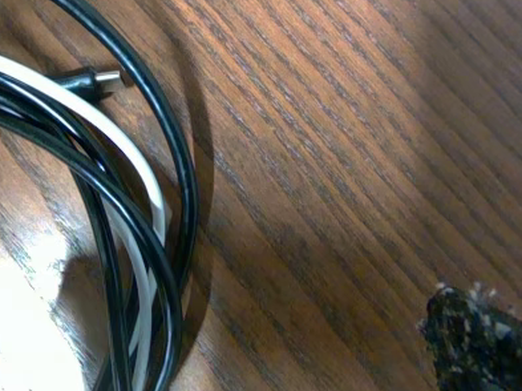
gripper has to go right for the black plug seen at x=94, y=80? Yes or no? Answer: no
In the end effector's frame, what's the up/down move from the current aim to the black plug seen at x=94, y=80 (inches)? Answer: 1.9 inches up
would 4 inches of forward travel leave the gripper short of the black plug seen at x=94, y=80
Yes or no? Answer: no
